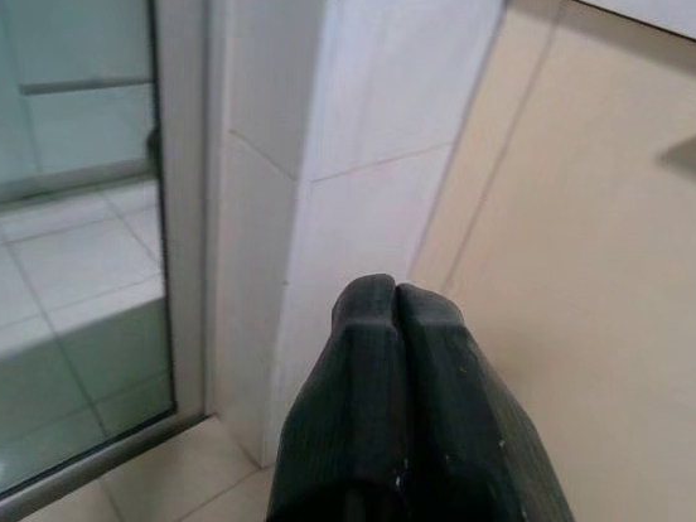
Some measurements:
Need depth of pixel (x=313, y=150) from the camera.
0.495 m.
If you measured from the camera, would pixel (x=459, y=291) or pixel (x=187, y=23) be closer?
Pixel (x=187, y=23).
For the log: distance between pixel (x=537, y=78) and pixel (x=313, y=150)?
0.260 m.
If I'm looking through this camera, how far away is pixel (x=671, y=189)?
0.485 m.
Pixel (x=537, y=78) — depth?
0.547 m.
Measure the straight-line distance from pixel (x=459, y=291) to pixel (x=78, y=320).
0.663 m.
What's the z-distance of pixel (x=78, y=320) from the camera?
0.904 m.
